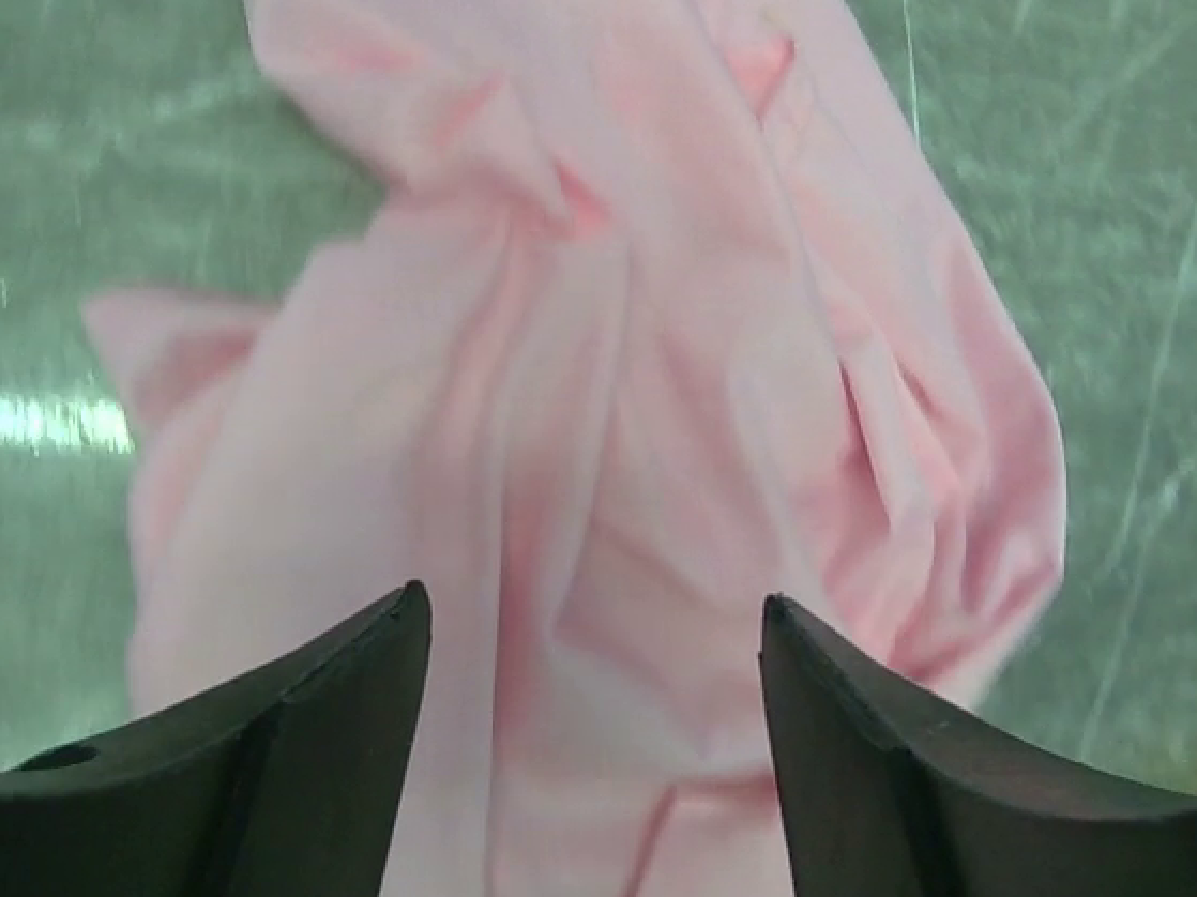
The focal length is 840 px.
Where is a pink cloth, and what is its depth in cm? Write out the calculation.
Position in the image: (660, 354)
Endpoints: (133, 505), (1063, 505)
Size in pixels = 1063 − 133 = 930 px
True size ≈ 36.5 cm
Distance = focal length × true size / size in pixels = 840 × 36.5 / 930 = 33.0 cm
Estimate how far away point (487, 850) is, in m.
0.29
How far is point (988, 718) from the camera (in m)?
0.40
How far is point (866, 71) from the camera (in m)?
0.35
